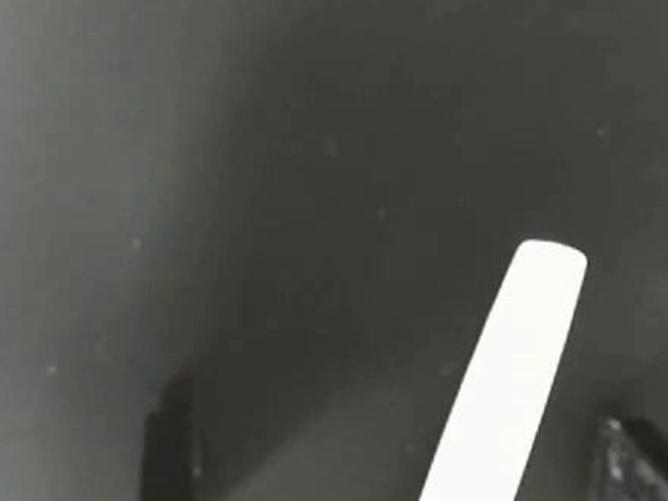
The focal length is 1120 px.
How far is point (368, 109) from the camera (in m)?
0.152
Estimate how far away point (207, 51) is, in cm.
14.8
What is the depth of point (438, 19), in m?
0.147
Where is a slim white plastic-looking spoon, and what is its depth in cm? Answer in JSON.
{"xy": [475, 474], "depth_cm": 17.3}
